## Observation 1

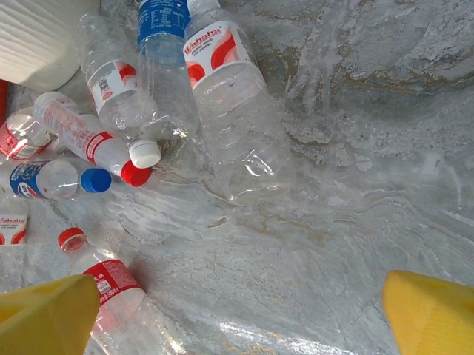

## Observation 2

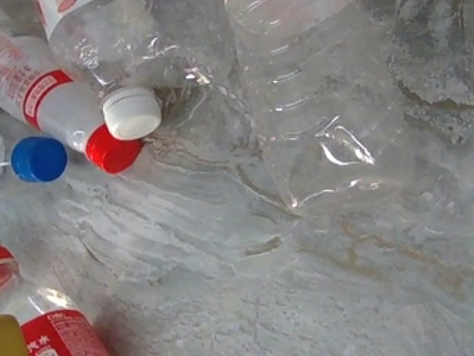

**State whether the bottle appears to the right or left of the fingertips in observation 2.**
Right.

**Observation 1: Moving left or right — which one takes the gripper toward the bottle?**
Left.

